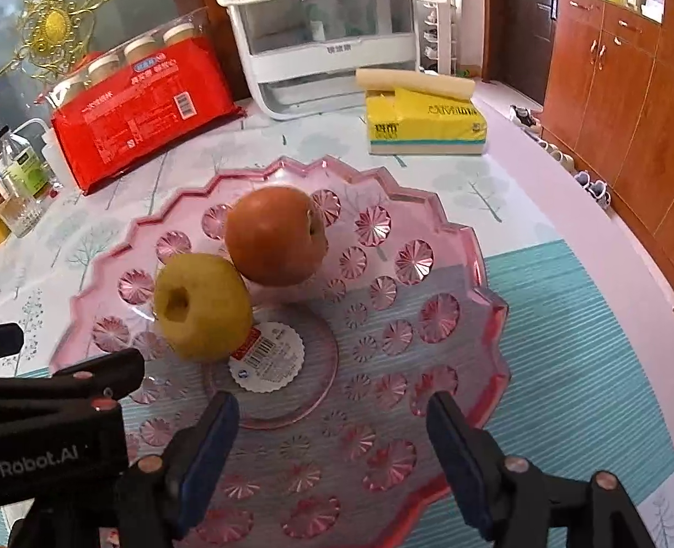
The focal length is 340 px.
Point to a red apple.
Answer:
(277, 236)

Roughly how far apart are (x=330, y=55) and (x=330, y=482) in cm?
45.7

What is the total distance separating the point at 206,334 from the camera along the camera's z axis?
0.573ft

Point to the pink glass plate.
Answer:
(464, 279)

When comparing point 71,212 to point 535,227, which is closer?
point 535,227

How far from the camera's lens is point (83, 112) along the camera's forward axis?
1.183 ft

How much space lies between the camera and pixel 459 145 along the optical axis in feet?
1.135

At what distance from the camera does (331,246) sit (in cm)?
24.8

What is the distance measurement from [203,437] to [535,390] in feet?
0.652

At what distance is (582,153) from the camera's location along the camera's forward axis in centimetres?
143.5

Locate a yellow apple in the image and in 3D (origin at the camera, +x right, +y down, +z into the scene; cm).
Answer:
[203,304], at (-7.3, 1.6, 17.4)

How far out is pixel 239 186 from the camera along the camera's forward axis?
0.841ft

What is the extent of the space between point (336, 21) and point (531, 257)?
38.0 centimetres

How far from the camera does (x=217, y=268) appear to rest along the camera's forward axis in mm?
191

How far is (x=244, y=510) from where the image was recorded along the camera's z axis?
0.128m

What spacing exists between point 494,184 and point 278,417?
301 millimetres

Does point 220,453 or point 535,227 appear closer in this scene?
point 220,453

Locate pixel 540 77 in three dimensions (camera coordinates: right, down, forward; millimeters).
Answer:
(1595, -1599, 1975)

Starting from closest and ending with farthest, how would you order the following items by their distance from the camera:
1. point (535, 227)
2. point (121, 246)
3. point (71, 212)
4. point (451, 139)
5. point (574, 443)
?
point (574, 443) < point (121, 246) < point (535, 227) < point (451, 139) < point (71, 212)

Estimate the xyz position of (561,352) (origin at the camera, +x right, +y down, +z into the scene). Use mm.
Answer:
(160, 52, 196)
